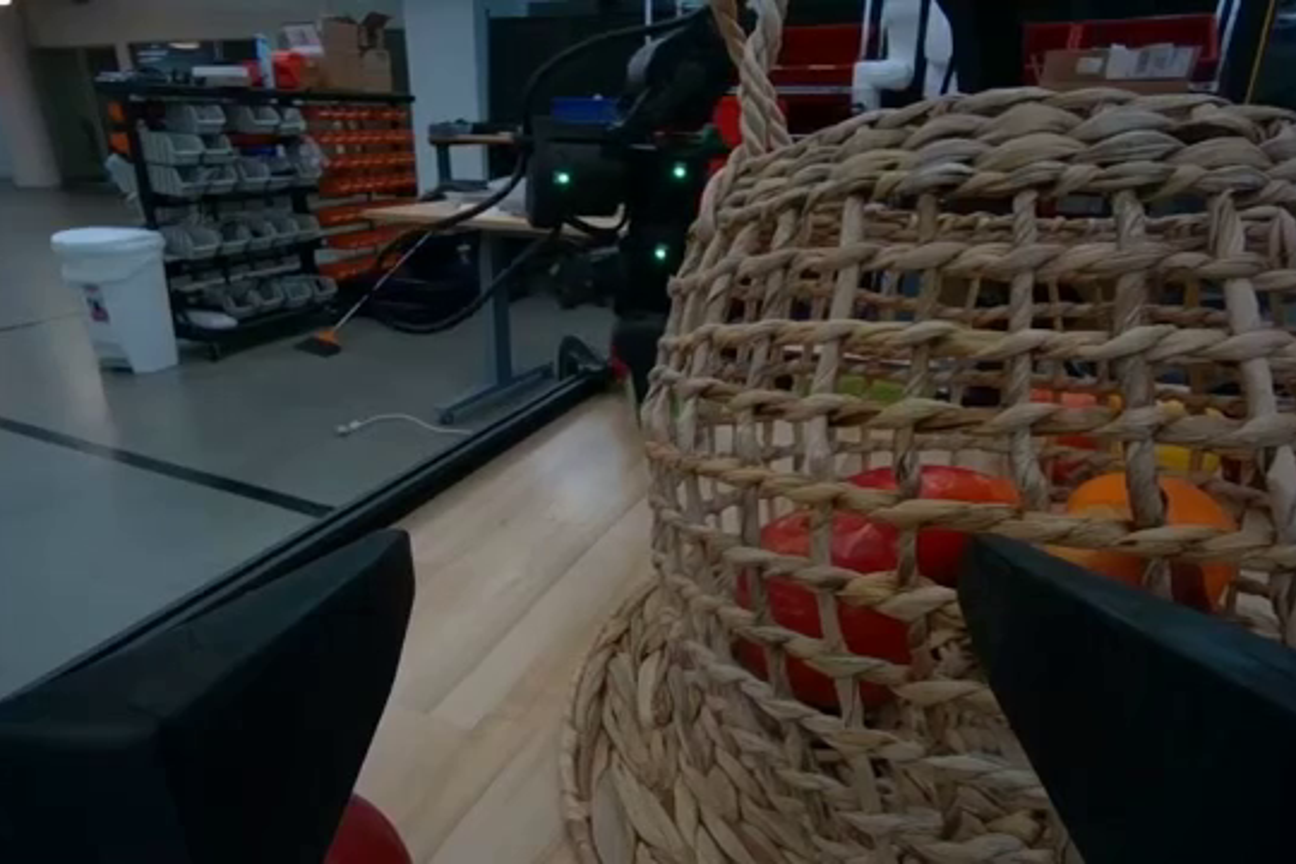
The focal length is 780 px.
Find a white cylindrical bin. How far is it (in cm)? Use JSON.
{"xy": [111, 255], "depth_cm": 286.4}
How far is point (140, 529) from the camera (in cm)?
203.4
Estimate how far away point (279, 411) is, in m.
2.810
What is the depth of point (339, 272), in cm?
379.6
